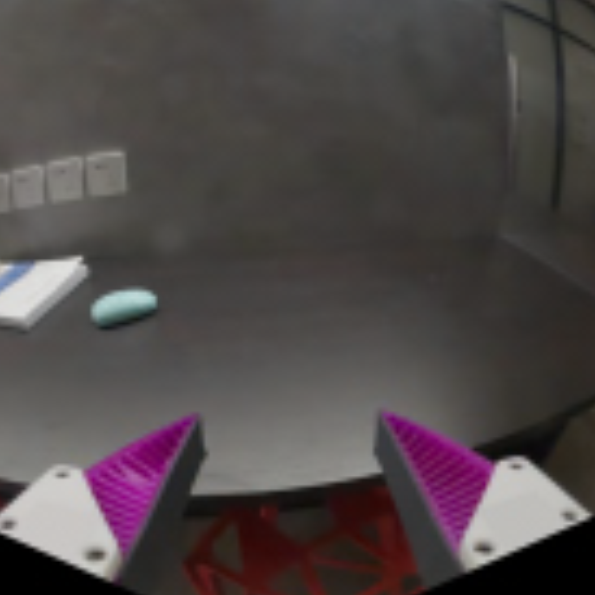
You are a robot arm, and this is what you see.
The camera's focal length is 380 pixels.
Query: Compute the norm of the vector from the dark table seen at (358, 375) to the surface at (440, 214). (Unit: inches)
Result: The estimated distance from the surface at (440, 214) to the dark table seen at (358, 375) is 23.9 inches.
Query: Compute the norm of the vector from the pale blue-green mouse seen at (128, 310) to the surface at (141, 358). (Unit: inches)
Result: The estimated distance from the surface at (141, 358) to the pale blue-green mouse seen at (128, 310) is 4.2 inches.
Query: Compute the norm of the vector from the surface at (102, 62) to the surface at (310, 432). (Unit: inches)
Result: The estimated distance from the surface at (310, 432) to the surface at (102, 62) is 30.5 inches.
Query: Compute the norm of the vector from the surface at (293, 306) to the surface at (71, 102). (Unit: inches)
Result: The estimated distance from the surface at (71, 102) to the surface at (293, 306) is 24.7 inches.
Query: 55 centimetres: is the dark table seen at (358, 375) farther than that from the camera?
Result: Nope
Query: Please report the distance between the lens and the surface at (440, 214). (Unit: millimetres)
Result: In camera coordinates, the surface at (440, 214) has a depth of 881 millimetres.
